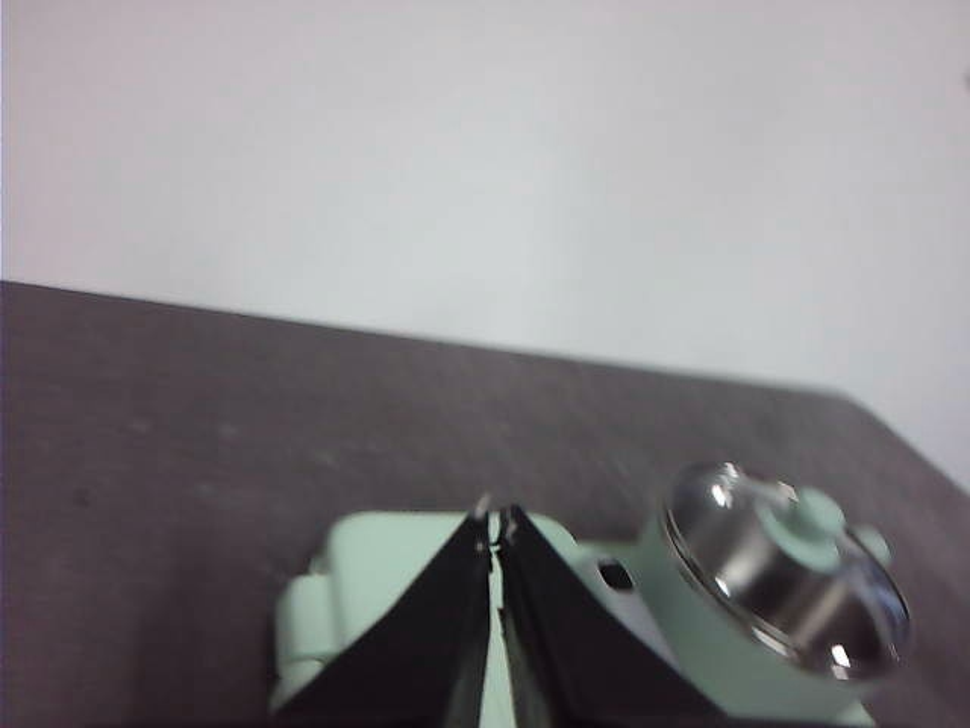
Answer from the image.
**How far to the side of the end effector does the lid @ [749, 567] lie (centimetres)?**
16.5 to the right

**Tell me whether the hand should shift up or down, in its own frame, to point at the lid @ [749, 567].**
down

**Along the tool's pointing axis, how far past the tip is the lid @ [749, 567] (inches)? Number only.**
10.3

